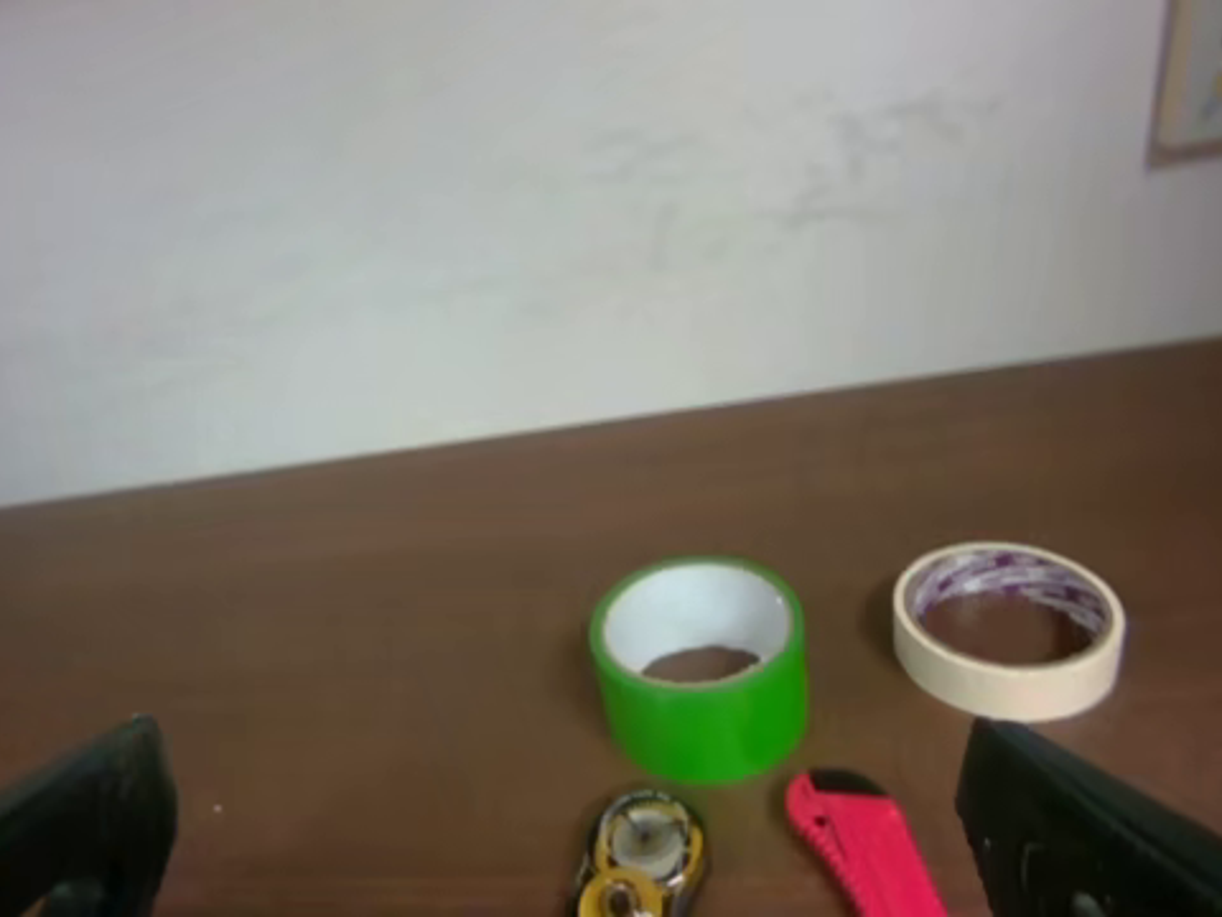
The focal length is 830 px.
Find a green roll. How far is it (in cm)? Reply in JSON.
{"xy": [701, 729], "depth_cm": 32.0}
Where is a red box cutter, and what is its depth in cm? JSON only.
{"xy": [843, 811], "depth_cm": 29.4}
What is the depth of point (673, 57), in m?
0.524
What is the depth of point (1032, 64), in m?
0.512
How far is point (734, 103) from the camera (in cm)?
53.5
